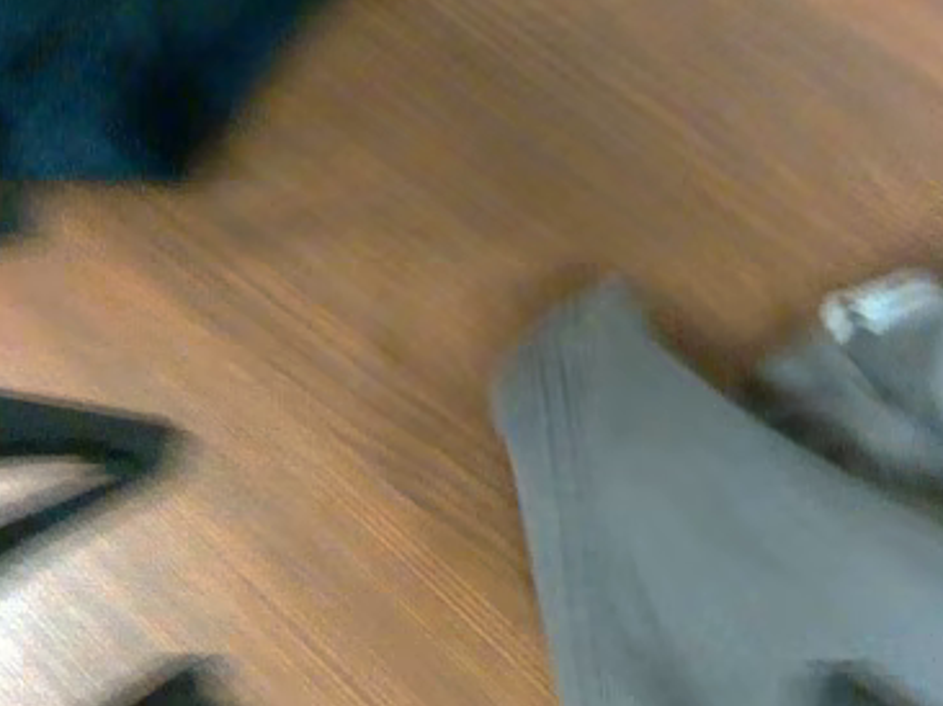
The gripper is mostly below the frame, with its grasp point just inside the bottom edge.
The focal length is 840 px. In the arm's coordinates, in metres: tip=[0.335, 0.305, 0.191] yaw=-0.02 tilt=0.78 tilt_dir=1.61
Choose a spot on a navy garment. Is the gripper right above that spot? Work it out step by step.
Navy garment: at (68, 50)
Going straight down, the gripper lands at: (549, 703)
Error right in the picture ≈ -0.199 m
Error up in the picture ≈ 0.256 m
Picture right, in the arm's axes = (cos(yaw), sin(yaw)) = (cos(-0.02), sin(-0.02)) = (1.000, -0.020)
Picture up, in the arm's axes = (-sin(yaw), cos(yaw)) = (0.020, 1.000)
Move = error right · picture right + error up · picture up = -0.199 · (1.000, -0.020) + 0.256 · (0.020, 1.000) = (-0.194, 0.260) m
Target = tip + move = (0.335, 0.305) + (-0.194, 0.260) = (0.141, 0.565) m
Length of the move = √((-0.194)² + 0.260²) = 0.324 m
Lined up (within 0.02 m)? 0.324 ≥ 0.02, so no
